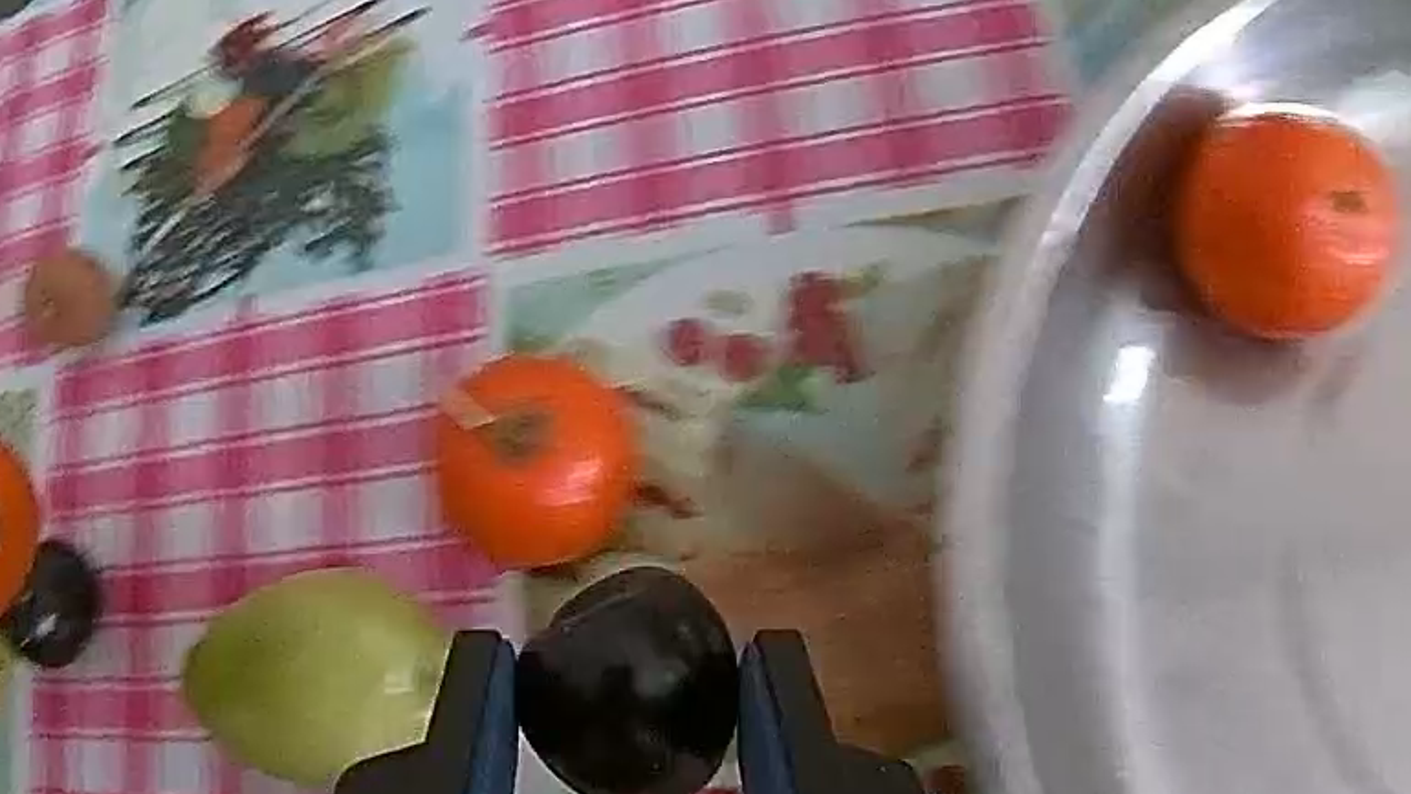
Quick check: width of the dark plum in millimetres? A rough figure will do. Roughly 25 mm
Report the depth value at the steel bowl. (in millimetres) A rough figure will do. Roughly 167 mm
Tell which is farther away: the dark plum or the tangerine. The tangerine
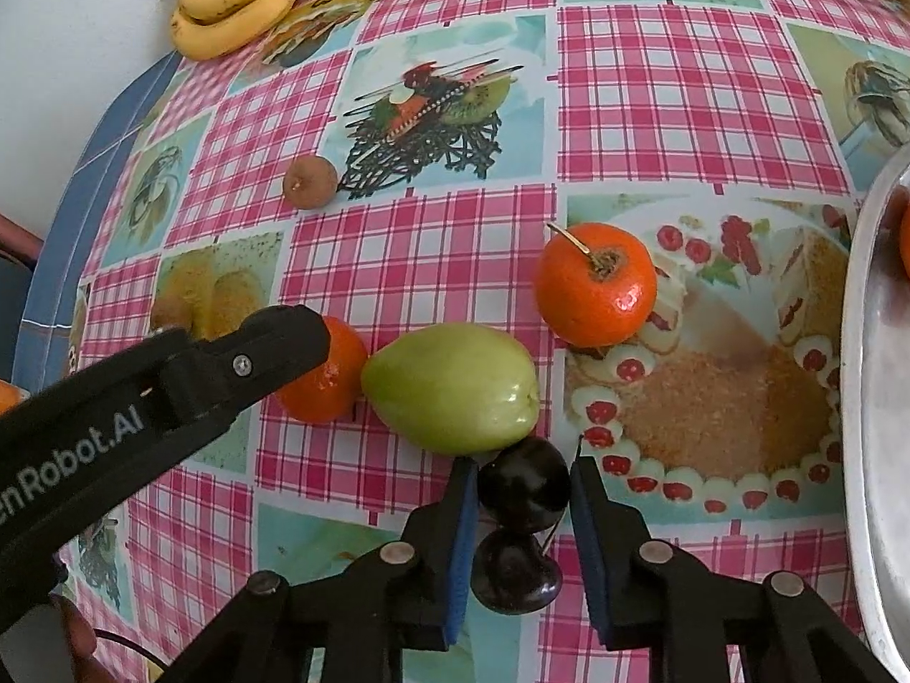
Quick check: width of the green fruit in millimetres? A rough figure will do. Roughly 48 mm
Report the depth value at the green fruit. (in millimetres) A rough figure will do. Roughly 112 mm
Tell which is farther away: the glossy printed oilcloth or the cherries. The glossy printed oilcloth
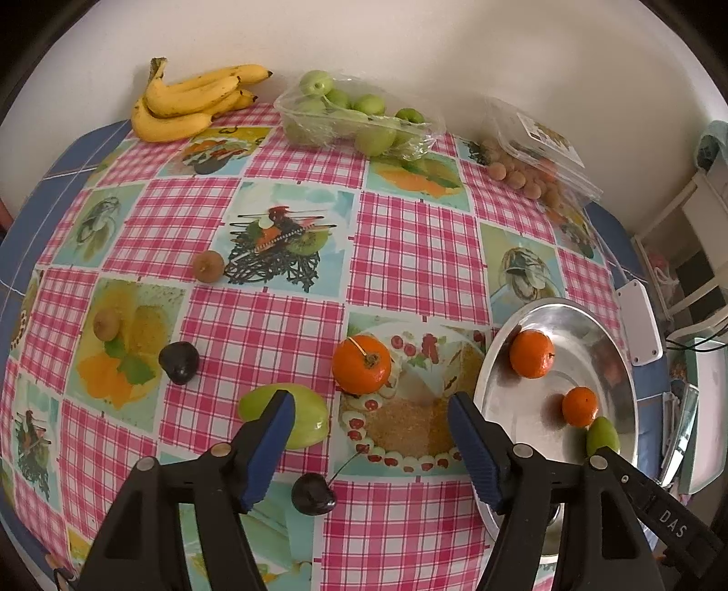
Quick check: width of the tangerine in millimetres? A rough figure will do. Roughly 36 mm
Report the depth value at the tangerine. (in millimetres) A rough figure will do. Roughly 158 mm
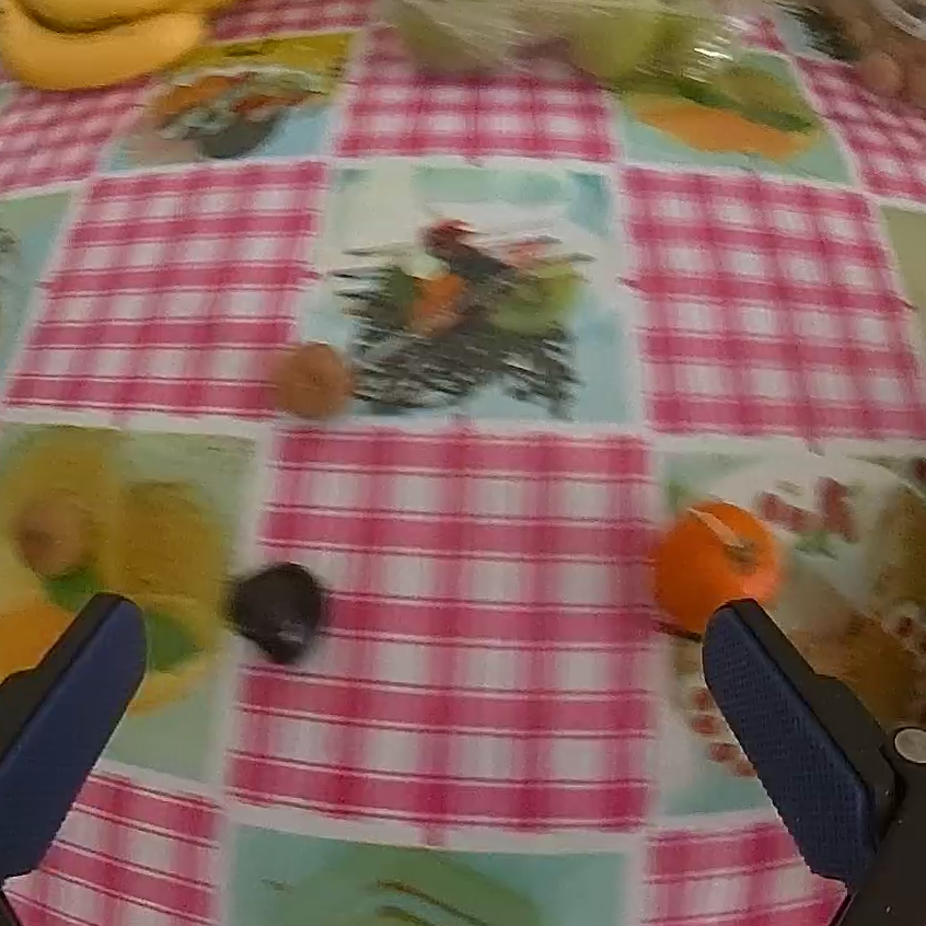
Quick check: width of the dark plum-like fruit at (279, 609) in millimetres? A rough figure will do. Roughly 27 mm
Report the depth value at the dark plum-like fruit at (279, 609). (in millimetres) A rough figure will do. Roughly 174 mm
